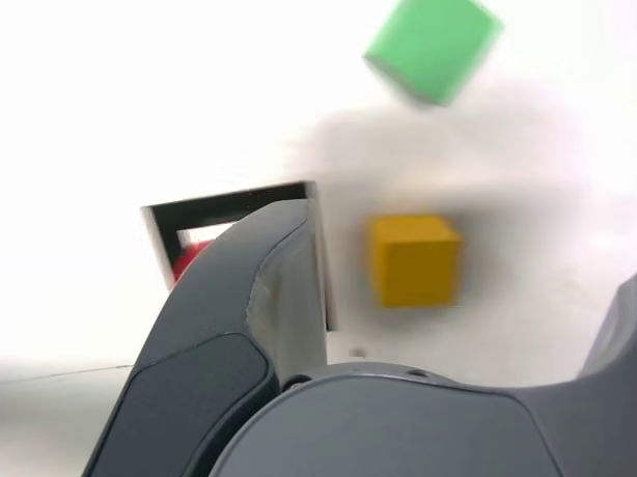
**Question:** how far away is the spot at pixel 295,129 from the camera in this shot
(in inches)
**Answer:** 8.6 inches

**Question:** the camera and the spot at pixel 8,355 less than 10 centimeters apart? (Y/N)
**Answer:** N

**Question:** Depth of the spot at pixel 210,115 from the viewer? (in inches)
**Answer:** 8.4 inches

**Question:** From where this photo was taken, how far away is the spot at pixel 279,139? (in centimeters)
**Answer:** 22.1 centimeters

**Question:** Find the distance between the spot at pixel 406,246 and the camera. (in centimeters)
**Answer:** 20.9 centimeters

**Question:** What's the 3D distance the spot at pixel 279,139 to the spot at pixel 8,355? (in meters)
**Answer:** 0.238 meters

